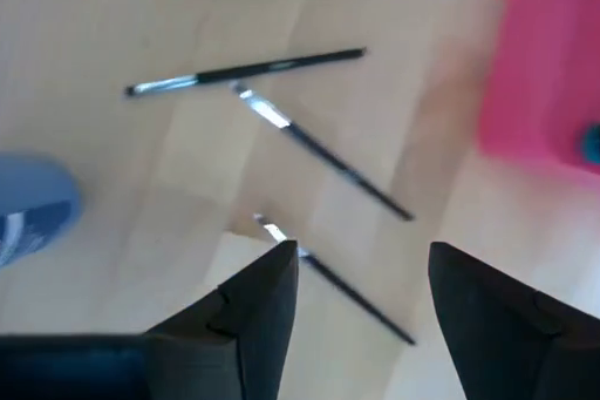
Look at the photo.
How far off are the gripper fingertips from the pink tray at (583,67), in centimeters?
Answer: 29.4
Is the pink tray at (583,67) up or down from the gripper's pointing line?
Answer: up
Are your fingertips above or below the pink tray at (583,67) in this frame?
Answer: below
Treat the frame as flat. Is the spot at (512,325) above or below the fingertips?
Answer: below
